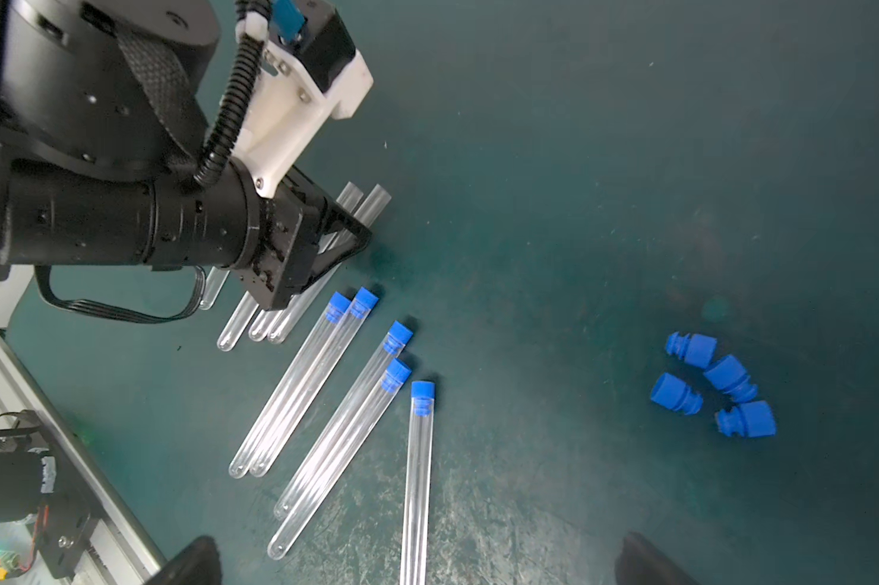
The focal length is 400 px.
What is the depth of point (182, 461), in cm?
35.1
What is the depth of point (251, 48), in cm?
15.1
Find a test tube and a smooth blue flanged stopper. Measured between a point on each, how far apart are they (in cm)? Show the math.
Test tube: at (377, 402), depth ≈ 28.5 cm
Smooth blue flanged stopper: at (397, 372), depth ≈ 27.6 cm
Difference across the image ≈ 2.5 cm
Depth difference = 28.5 - 27.6 = 0.9 cm
Distance = sqrt(difference across the image^2 + depth difference^2) = sqrt(2.5^2 + 0.9^2) = 2.7 cm
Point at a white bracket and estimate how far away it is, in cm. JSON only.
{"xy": [290, 108], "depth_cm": 20.5}
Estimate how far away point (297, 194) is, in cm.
22.9
